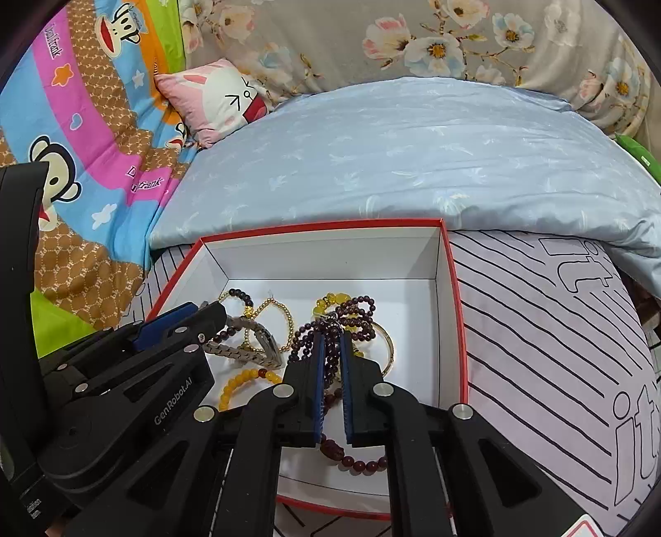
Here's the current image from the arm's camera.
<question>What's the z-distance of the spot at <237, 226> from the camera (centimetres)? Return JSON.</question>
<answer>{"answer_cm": 29.5}</answer>
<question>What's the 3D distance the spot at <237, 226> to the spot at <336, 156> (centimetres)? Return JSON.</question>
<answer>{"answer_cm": 18.5}</answer>
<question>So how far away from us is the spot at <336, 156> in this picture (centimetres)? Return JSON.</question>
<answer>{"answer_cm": 35.9}</answer>
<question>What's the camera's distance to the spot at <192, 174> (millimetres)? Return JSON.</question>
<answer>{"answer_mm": 500}</answer>
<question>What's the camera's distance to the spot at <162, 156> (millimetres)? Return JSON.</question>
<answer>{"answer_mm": 498}</answer>
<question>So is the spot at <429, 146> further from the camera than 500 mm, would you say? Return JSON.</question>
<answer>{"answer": false}</answer>
